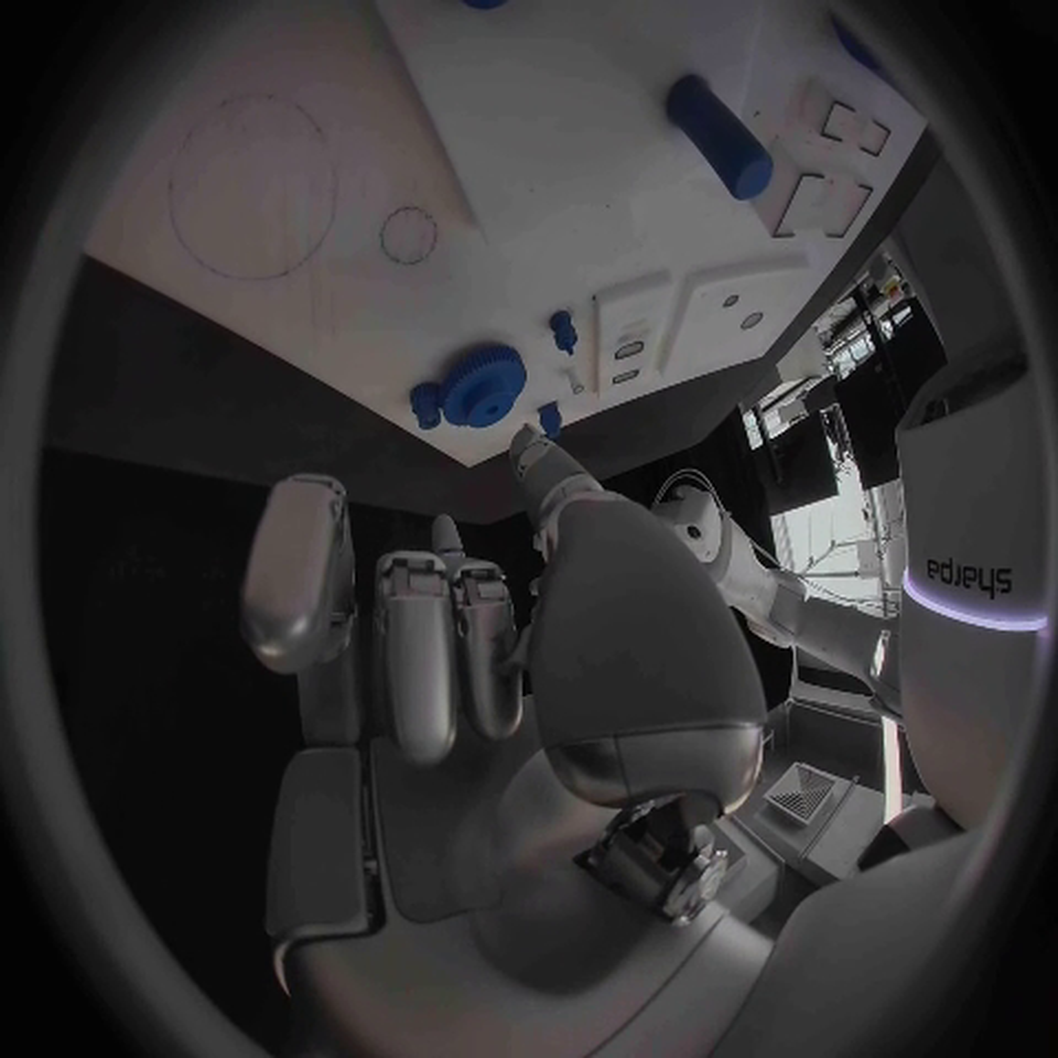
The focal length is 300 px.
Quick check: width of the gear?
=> Around 6.0 centimetres
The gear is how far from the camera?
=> Around 18.3 centimetres
